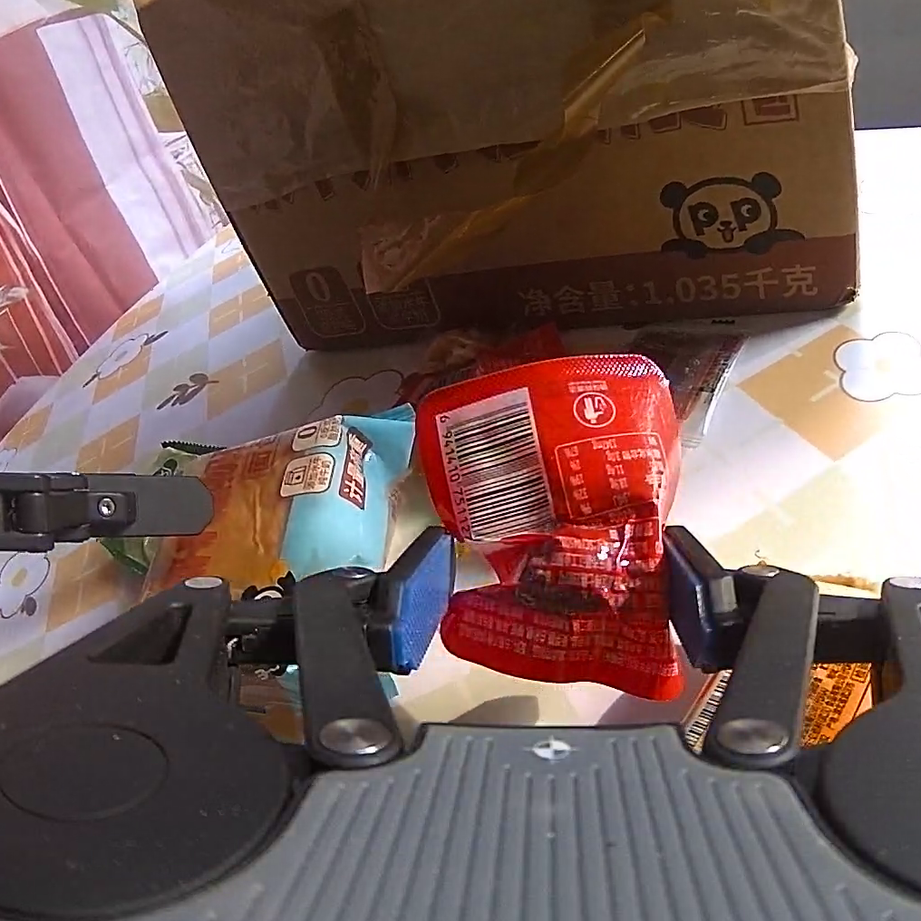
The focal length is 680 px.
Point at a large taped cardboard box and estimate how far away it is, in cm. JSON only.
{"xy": [523, 61], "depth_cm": 22.3}
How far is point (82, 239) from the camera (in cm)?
53.6
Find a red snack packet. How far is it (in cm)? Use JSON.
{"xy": [548, 466], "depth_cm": 13.8}
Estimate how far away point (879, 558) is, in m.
0.172
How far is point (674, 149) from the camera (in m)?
0.237
